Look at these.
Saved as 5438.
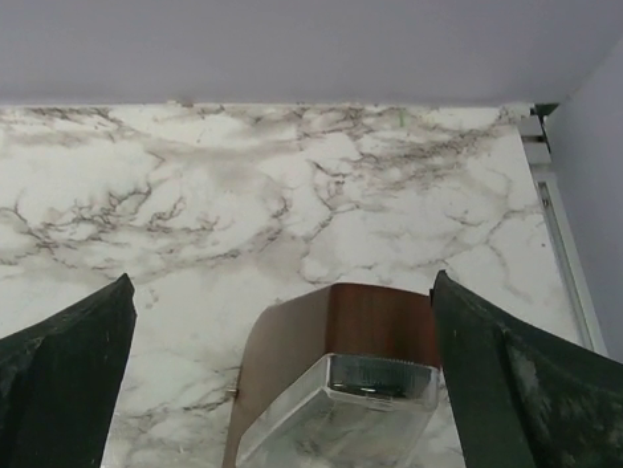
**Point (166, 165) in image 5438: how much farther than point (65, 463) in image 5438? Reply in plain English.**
The range offset of point (166, 165) in image 5438 beyond point (65, 463) in image 5438 is 29.5 cm.

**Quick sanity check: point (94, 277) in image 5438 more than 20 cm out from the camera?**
yep

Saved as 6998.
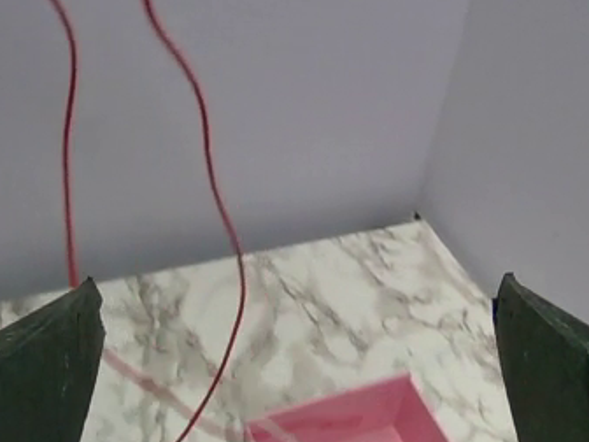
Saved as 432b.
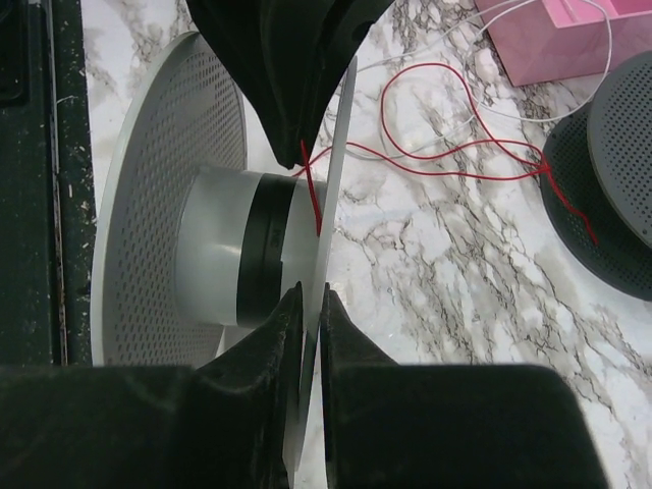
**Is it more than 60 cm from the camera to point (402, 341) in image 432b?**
nope

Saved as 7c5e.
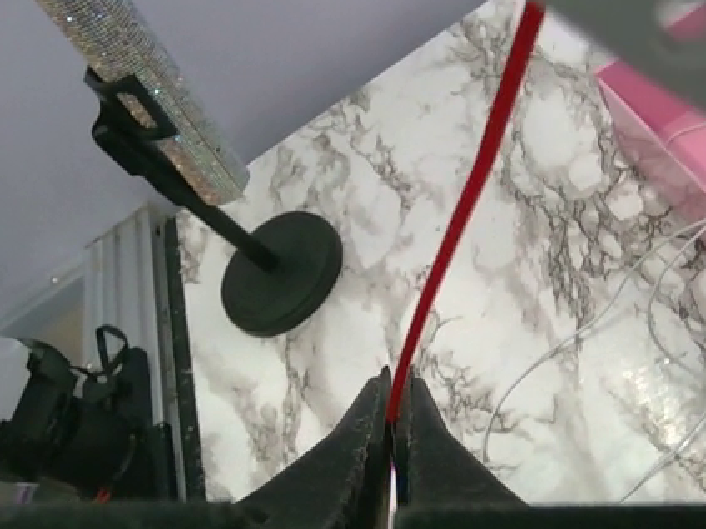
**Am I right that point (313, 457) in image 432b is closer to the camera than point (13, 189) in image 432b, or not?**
yep

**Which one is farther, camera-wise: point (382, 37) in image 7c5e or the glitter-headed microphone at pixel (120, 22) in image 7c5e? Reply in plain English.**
Of point (382, 37) in image 7c5e and the glitter-headed microphone at pixel (120, 22) in image 7c5e, the one sitting further away is point (382, 37) in image 7c5e.

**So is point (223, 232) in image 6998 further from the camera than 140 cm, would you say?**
nope

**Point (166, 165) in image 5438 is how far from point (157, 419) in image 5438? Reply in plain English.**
The segment joining point (157, 419) in image 5438 and point (166, 165) in image 5438 has a length of 18.6 cm.

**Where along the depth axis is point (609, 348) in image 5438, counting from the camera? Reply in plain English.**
Point (609, 348) in image 5438 has a depth from the camera of 42.7 cm.

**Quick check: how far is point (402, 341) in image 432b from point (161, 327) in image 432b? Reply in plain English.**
The direct distance between point (402, 341) in image 432b and point (161, 327) in image 432b works out to 19.2 cm.

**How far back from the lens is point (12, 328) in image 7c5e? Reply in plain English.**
The depth of point (12, 328) in image 7c5e is 75.7 cm.

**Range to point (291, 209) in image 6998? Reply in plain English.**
Point (291, 209) in image 6998 is at a depth of 82.2 cm.

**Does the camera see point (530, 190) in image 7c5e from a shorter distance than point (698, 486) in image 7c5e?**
nope

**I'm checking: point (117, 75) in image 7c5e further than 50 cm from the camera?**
nope

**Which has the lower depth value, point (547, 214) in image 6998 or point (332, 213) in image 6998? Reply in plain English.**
Of point (547, 214) in image 6998 and point (332, 213) in image 6998, the lower depth value goes to point (547, 214) in image 6998.

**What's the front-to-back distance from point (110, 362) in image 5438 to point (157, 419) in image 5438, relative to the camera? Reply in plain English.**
The distance from the camera to point (157, 419) in image 5438 minus the distance to point (110, 362) in image 5438 comes out to 20.2 cm.

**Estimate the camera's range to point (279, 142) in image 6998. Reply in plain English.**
Point (279, 142) in image 6998 has a depth from the camera of 75.2 cm.

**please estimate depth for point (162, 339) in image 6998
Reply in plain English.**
The distance from the camera to point (162, 339) in image 6998 comes out to 68.7 cm.

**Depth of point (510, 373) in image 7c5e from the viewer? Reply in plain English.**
Measured from the camera, point (510, 373) in image 7c5e is 40.0 cm away.

